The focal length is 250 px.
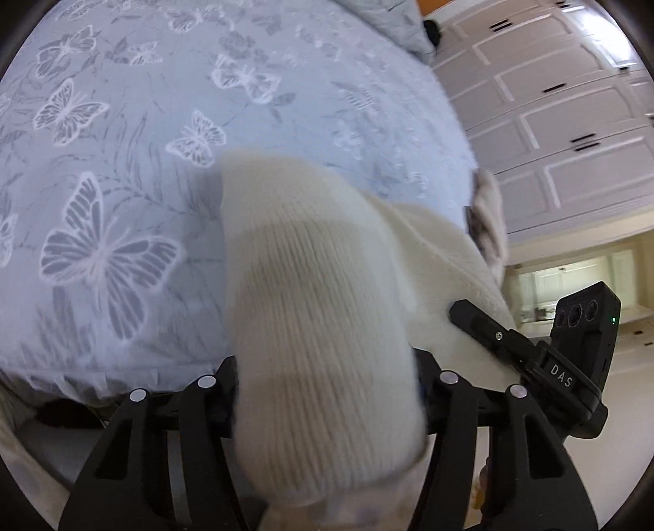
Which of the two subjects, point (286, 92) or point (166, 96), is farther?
point (286, 92)

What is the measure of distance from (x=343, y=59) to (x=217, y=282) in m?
0.578

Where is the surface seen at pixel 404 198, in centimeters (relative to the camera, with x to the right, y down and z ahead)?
(14.7, -12.6, 44.8)

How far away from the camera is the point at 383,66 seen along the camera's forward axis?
58.5 cm

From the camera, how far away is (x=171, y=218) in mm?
207

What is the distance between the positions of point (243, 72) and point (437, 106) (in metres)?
0.838

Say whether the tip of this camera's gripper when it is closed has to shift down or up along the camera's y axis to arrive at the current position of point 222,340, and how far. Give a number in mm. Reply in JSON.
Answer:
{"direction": "down", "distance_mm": 39}

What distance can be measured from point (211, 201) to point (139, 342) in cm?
15.7

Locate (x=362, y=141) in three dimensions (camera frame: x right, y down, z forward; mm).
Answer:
(64, -220, 406)

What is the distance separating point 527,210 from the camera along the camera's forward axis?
47.42 inches

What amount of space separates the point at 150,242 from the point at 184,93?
0.199 meters

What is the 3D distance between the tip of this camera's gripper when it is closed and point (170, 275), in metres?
0.161

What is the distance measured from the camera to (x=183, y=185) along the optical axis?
0.218 metres

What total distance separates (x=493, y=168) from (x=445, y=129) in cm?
93.4

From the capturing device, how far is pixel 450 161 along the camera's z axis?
2.225 feet

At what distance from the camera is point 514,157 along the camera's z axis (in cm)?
121.4

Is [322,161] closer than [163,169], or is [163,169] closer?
[163,169]

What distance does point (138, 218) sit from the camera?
0.609ft

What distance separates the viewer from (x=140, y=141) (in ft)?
0.622

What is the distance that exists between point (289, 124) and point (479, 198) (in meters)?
0.689

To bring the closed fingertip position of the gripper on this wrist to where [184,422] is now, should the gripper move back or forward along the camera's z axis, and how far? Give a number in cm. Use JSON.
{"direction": "back", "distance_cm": 7.6}

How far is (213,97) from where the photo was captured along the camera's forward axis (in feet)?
0.817

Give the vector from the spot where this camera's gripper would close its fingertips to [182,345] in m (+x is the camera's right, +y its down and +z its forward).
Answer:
(-0.135, 0.041, 0.069)

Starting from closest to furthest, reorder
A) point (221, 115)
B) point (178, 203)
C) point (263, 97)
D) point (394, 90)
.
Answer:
point (178, 203)
point (221, 115)
point (263, 97)
point (394, 90)

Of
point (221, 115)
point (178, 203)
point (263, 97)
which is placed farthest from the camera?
point (263, 97)

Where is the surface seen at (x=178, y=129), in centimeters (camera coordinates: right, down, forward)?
(-16.8, -15.4, 21.7)
